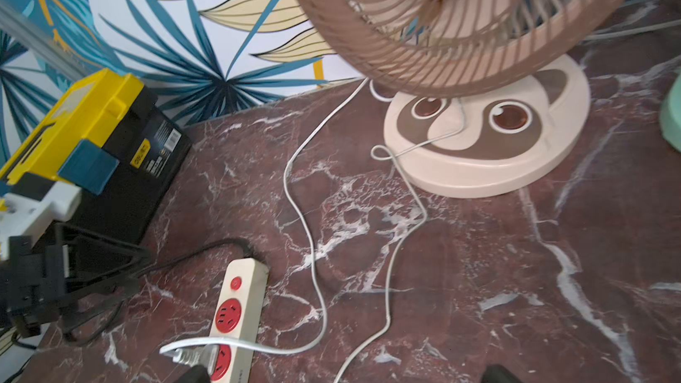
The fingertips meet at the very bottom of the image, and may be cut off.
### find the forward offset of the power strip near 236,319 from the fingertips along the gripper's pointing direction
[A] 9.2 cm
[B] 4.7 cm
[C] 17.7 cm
[C] 17.7 cm

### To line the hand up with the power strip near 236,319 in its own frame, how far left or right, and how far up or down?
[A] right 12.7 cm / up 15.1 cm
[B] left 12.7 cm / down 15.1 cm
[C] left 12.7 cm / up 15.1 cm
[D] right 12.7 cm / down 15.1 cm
[B] left 12.7 cm / down 15.1 cm

